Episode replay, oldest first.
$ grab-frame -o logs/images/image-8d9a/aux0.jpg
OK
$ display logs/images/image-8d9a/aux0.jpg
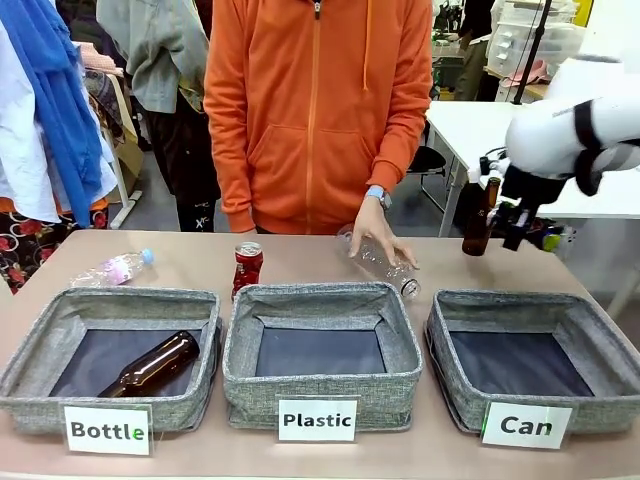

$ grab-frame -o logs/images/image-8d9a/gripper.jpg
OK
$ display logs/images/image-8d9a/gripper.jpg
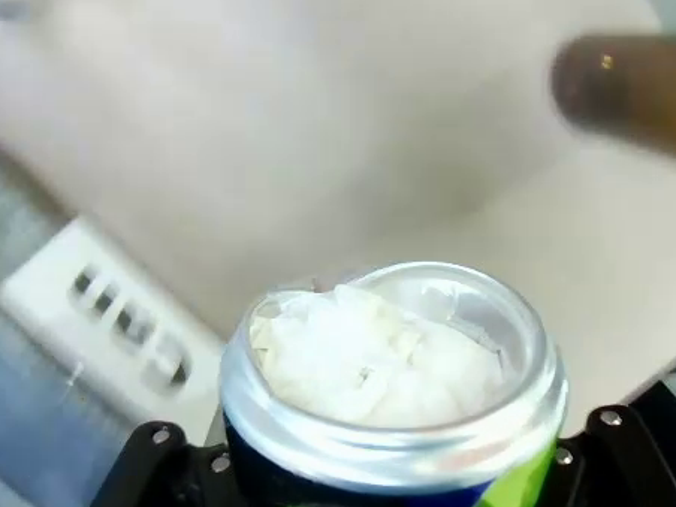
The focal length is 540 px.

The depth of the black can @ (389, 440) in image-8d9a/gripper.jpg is 9 centimetres.
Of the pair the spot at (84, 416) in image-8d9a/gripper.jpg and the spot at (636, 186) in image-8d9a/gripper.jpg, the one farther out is the spot at (636, 186) in image-8d9a/gripper.jpg.
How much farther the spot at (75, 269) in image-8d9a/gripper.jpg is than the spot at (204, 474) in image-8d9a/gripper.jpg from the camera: 12 centimetres.
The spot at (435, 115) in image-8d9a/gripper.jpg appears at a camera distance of 25 centimetres.
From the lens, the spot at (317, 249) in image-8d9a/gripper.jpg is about 27 centimetres away.
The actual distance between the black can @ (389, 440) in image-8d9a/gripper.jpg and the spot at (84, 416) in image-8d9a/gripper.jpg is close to 15 centimetres.
